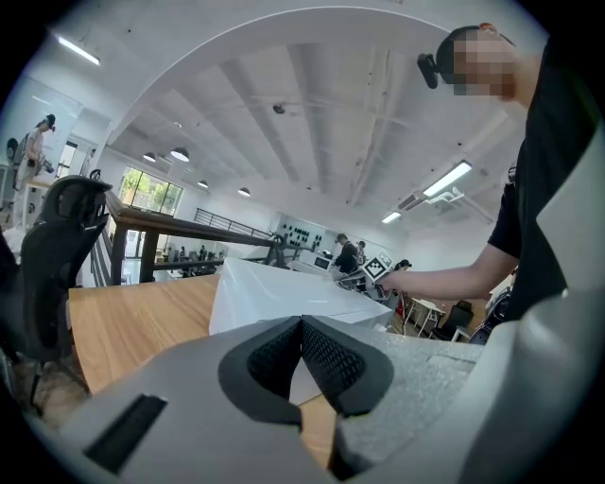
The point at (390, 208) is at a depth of 4593 mm.
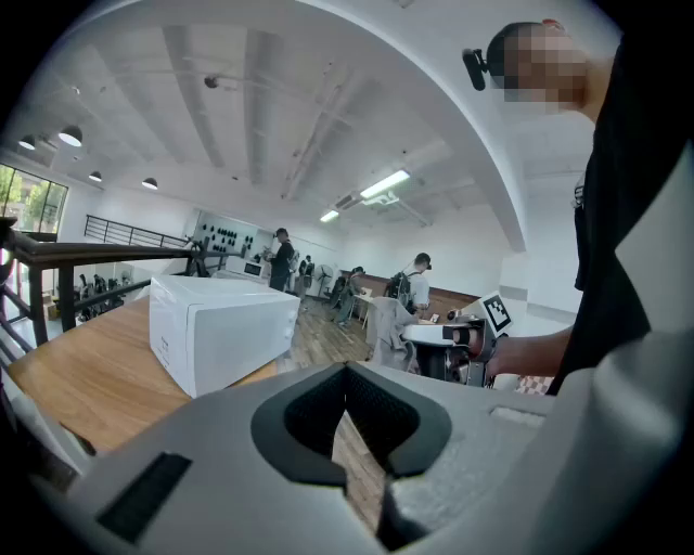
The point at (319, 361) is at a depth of 2108 mm.
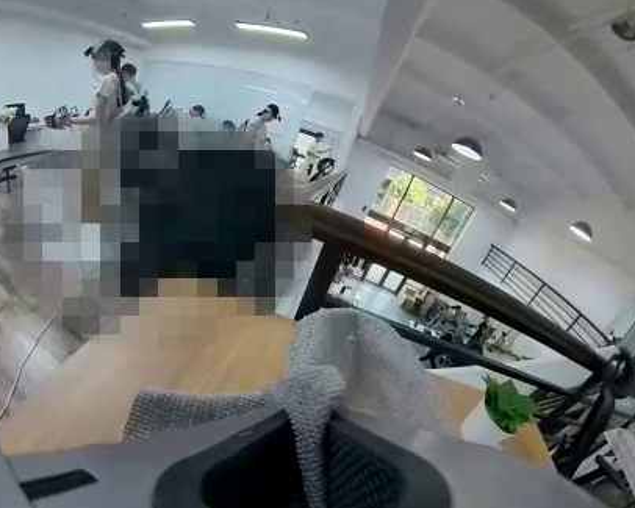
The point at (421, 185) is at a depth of 6466 mm.
